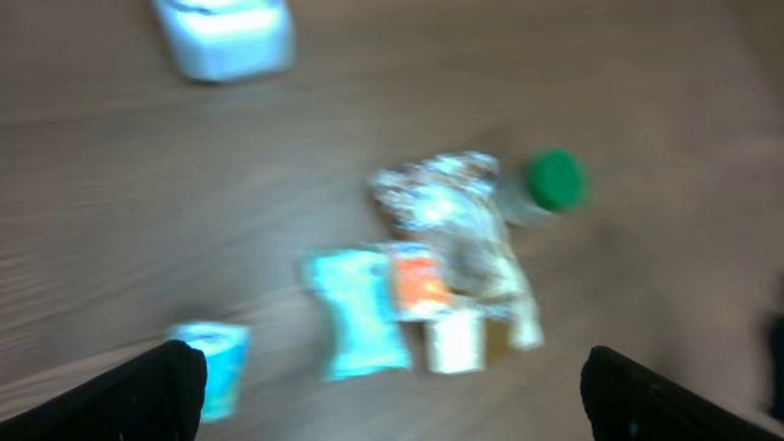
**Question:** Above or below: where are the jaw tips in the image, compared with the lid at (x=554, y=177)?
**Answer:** below

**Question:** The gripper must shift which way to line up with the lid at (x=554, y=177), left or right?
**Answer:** right

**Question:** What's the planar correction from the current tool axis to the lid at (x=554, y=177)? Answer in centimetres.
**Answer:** right by 16.6 cm, down by 6.7 cm

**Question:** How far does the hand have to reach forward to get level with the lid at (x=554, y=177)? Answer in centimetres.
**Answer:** 31.7 cm

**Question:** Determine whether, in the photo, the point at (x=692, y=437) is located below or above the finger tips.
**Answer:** below

